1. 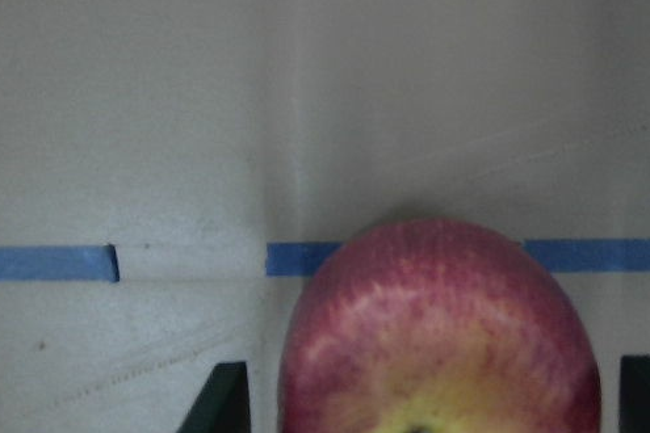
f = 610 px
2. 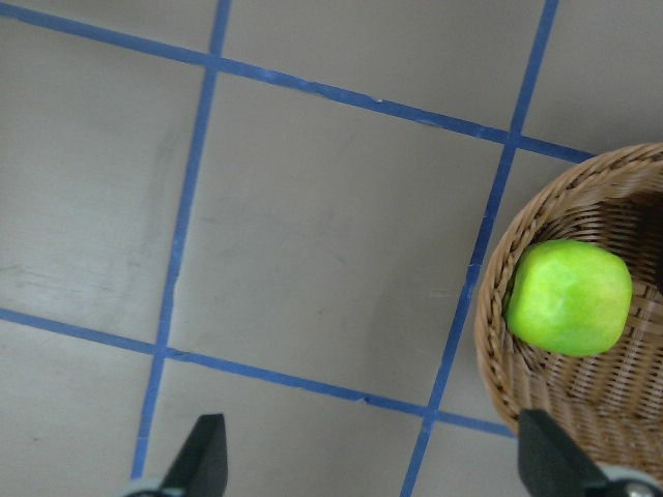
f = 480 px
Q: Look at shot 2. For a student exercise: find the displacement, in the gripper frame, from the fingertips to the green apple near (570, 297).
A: Right: 5.7in, up: 0.3in, forward: 6.3in
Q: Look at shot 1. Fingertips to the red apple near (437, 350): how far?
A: About 2.0in
